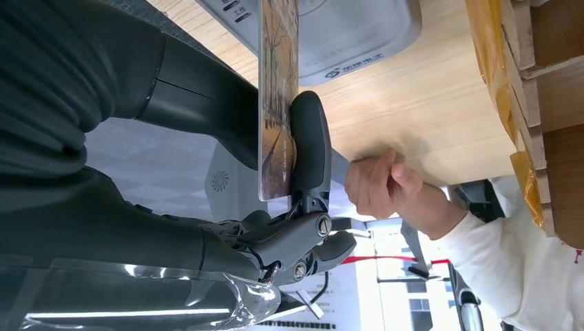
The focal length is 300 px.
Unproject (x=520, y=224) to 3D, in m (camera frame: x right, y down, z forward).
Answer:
(0.513, 0.123, 0.657)

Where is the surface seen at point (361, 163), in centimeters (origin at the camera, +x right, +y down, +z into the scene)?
(9.7, -0.8, 40.7)

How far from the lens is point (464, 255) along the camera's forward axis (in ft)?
2.021

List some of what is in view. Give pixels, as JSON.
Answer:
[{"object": "grey card reader", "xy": [358, 34]}]

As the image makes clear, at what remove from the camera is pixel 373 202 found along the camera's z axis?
39.6cm

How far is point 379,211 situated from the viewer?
401 mm

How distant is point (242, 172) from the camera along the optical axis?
1.233 meters

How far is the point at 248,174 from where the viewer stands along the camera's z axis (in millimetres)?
1261

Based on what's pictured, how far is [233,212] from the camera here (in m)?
1.175

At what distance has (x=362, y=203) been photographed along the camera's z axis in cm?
40.7

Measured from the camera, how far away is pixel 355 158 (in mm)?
410
